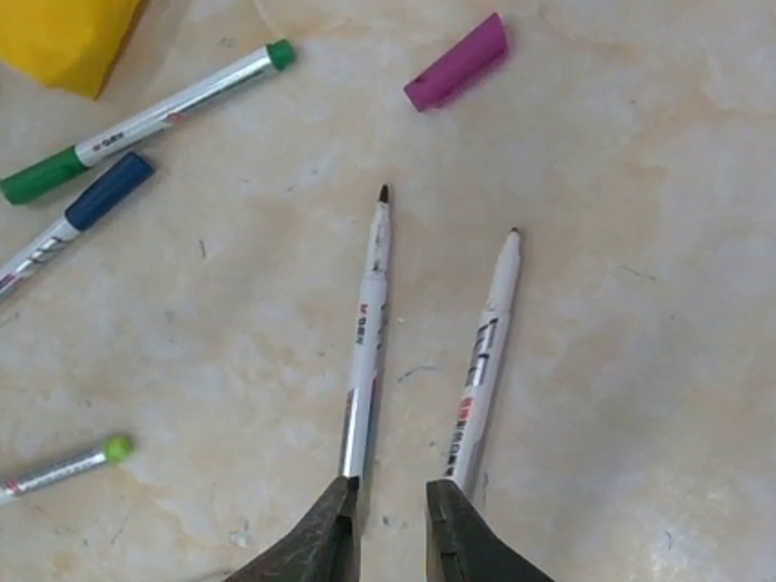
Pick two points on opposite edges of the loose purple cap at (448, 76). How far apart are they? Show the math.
True span: about 4.1 cm
Edges: (413, 106), (506, 30)
Span in the image = sqrt((506 - 413)^2 + (106 - 30)^2) = 120 px
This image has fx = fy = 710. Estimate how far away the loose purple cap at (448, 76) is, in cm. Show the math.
Depth = focal length * true span / span in the image = 710 * 4.1 / 120 = 24.3 cm
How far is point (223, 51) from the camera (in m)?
0.28
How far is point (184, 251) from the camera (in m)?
0.29
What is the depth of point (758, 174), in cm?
23.9
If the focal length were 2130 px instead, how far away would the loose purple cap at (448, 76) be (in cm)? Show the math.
Depth = focal length * true span / span in the image = 2130 * 4.1 / 120 = 72.8 cm
